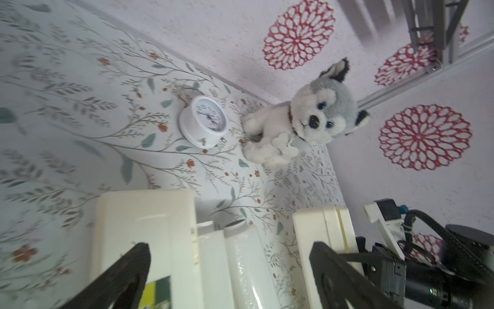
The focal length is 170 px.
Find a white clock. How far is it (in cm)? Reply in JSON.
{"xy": [203, 117], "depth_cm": 32.0}
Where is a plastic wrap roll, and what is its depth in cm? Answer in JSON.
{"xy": [254, 292], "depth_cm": 22.5}
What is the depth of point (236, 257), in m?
0.23
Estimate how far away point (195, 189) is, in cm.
29.7
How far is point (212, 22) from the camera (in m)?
0.38
